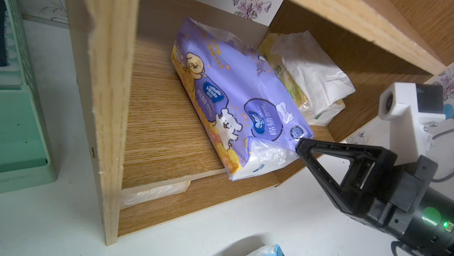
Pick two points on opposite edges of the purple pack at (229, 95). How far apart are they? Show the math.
Physical size ≈ 9.5 cm
Edges: (196, 113), (274, 73)
Size in pixels = √((274 − 196)² + (113 − 73)²) = 88 px
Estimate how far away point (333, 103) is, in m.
0.262
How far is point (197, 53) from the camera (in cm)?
18.7
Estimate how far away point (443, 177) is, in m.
0.614
